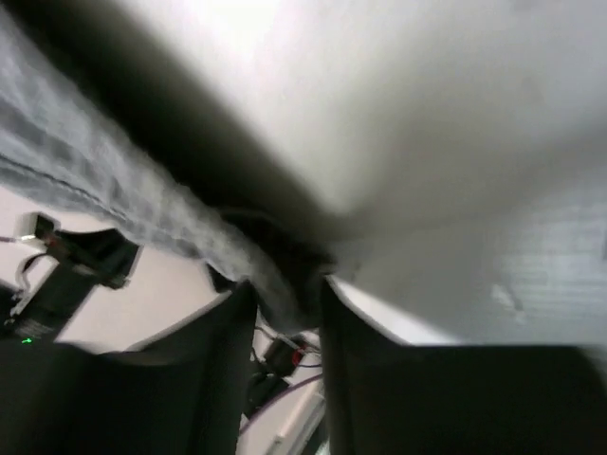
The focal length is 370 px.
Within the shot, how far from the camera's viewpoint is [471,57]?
0.040 metres

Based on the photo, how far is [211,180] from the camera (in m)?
0.131

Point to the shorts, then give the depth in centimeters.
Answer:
[100,174], 11.6 centimeters

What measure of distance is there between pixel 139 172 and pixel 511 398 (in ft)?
0.359

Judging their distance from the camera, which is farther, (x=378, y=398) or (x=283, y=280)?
(x=283, y=280)

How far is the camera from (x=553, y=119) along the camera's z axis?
40mm

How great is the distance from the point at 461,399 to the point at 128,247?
1.696ft

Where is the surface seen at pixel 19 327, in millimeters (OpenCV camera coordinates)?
(-349, 121, 441)

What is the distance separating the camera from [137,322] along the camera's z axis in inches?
33.10

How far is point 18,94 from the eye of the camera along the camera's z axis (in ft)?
0.316

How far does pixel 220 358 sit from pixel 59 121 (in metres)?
0.080

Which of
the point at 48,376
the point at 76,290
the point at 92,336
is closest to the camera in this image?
the point at 48,376

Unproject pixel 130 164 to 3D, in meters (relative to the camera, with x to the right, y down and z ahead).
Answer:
(-0.052, -0.019, 0.109)

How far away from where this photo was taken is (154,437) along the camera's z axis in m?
0.055

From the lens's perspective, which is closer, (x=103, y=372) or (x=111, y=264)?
(x=103, y=372)

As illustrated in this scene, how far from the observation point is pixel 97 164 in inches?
4.44

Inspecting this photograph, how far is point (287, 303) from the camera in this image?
0.431ft

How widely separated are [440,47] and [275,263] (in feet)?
0.333
